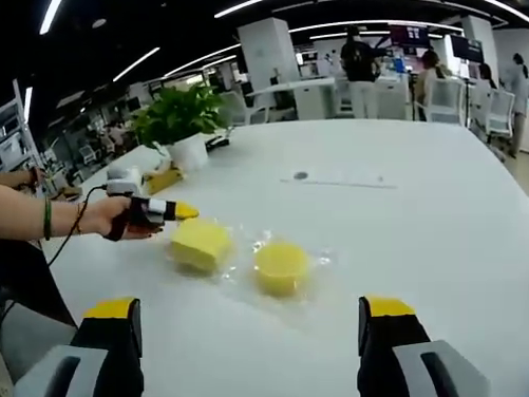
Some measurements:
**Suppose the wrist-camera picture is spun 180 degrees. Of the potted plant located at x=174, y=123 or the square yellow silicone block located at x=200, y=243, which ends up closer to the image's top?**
The square yellow silicone block

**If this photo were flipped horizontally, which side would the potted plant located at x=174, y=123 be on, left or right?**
Right

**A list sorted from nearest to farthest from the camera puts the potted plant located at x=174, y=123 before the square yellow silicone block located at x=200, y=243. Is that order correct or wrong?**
Wrong

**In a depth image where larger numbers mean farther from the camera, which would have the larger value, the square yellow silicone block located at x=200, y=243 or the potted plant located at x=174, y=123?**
The potted plant

